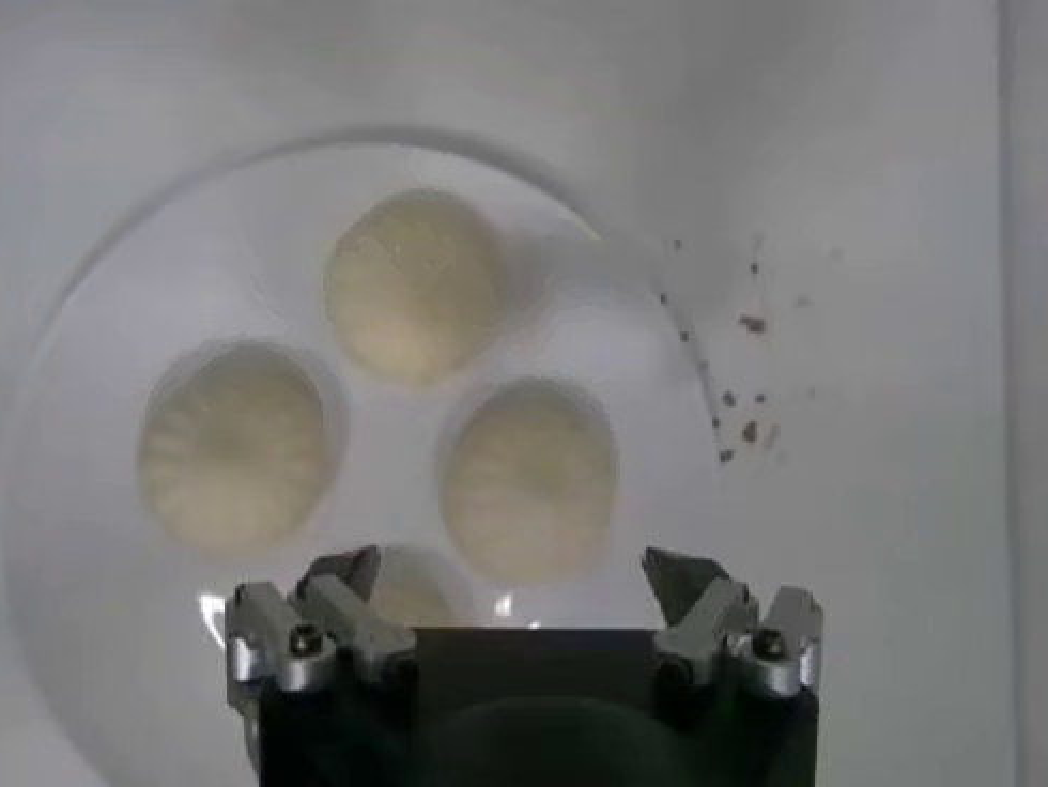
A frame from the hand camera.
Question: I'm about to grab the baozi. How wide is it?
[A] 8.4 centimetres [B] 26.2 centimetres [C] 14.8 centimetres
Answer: [A]

